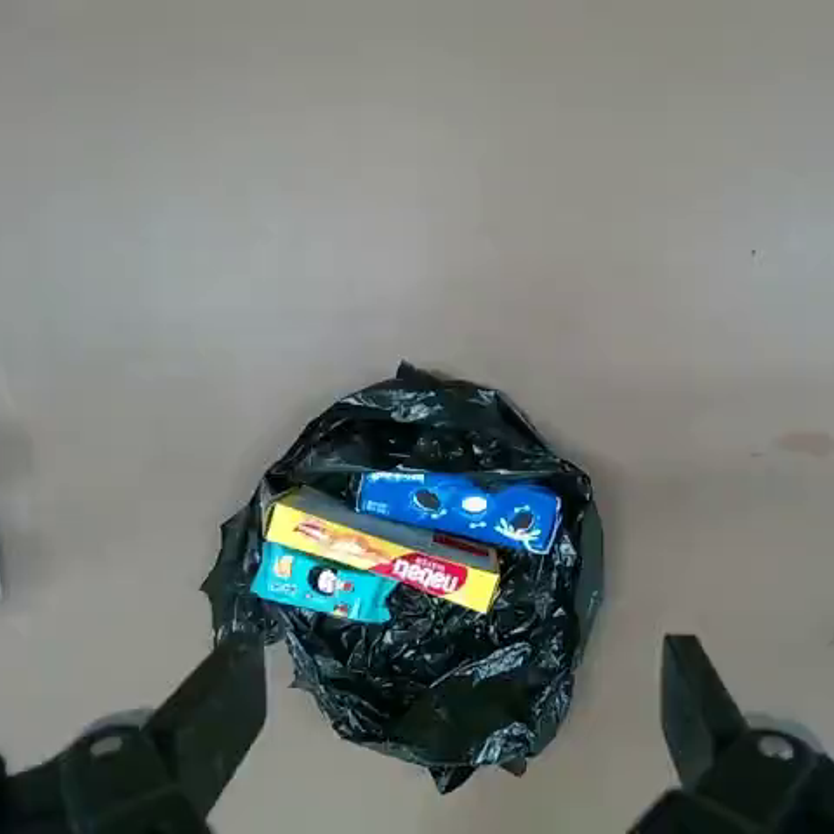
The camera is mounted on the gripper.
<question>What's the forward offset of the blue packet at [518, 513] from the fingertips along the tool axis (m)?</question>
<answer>0.433</answer>
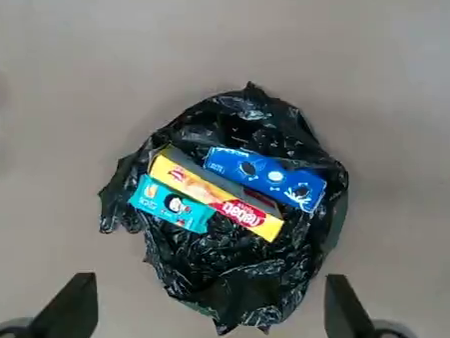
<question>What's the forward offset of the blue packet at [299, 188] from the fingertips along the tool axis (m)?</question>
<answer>0.404</answer>
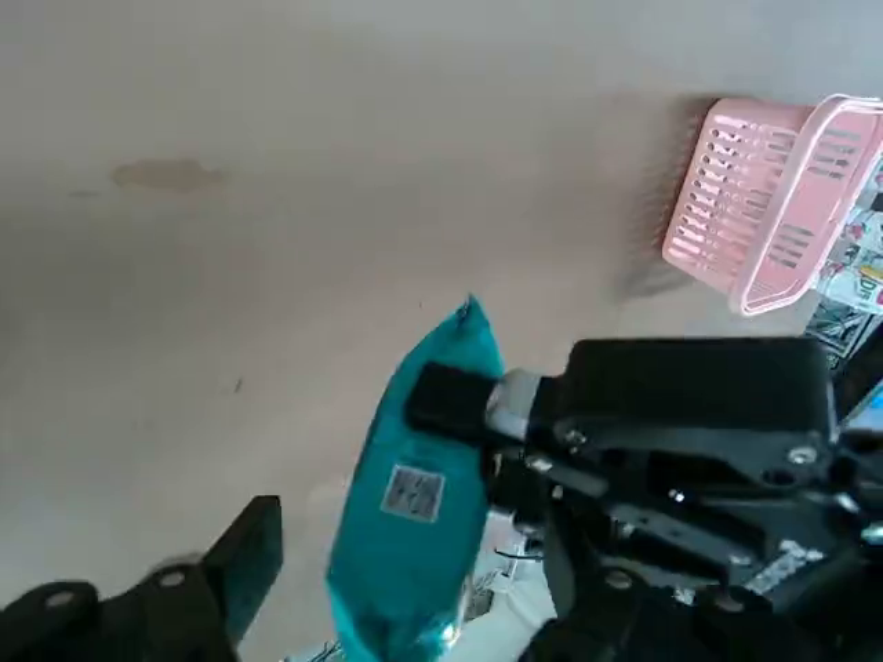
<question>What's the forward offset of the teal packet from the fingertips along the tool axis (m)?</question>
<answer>0.008</answer>
